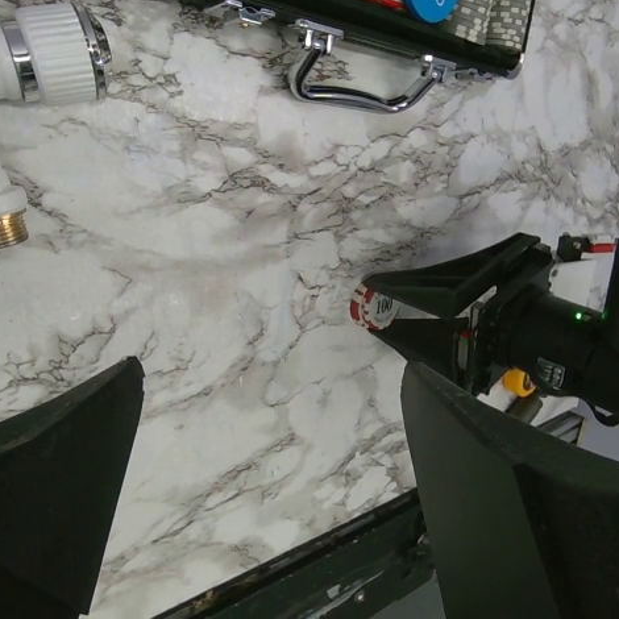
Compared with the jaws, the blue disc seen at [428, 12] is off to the right.
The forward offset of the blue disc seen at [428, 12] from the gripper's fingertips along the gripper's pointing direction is 25 cm.
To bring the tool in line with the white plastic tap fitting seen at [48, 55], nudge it left.
